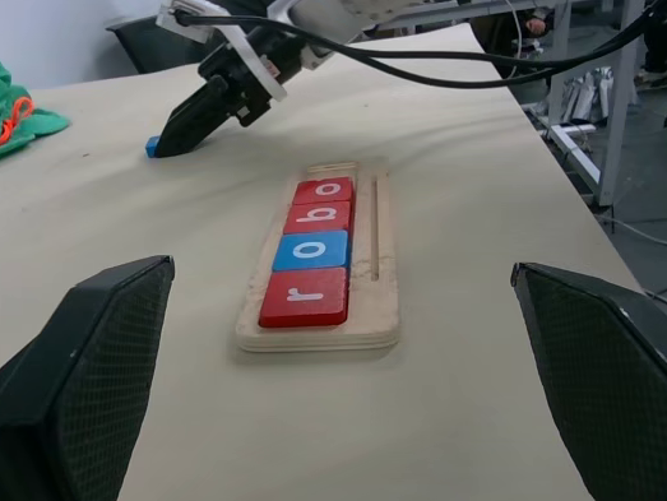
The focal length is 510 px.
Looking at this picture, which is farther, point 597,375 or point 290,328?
point 290,328

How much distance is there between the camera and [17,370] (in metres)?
0.059

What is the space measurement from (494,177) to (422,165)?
0.148 feet

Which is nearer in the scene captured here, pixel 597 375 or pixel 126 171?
pixel 597 375

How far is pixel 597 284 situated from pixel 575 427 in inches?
0.92

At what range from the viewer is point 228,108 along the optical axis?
36.9cm

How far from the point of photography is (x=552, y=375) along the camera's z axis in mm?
89

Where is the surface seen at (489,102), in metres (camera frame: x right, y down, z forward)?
(0.119, -0.114, 0.384)

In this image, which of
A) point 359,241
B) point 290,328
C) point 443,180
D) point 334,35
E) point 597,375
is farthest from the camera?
point 334,35

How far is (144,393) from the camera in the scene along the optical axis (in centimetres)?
8.5

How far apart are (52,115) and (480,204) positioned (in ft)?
1.574

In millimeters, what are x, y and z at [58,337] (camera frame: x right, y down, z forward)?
(-36, 11, 64)

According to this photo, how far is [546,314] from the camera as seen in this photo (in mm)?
92

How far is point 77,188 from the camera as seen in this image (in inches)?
13.95

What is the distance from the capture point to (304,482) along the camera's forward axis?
132mm

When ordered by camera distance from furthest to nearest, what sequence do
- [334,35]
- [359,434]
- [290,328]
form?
[334,35] > [290,328] > [359,434]

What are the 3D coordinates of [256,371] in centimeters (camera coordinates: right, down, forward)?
(-2.7, 4.2, 17.4)

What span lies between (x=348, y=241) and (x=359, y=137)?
15.9cm

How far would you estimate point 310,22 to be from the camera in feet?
1.152

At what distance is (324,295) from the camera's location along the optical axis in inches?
7.35

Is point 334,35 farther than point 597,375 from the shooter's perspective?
Yes

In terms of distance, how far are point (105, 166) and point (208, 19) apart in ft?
0.477

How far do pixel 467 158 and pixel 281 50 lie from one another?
0.513ft
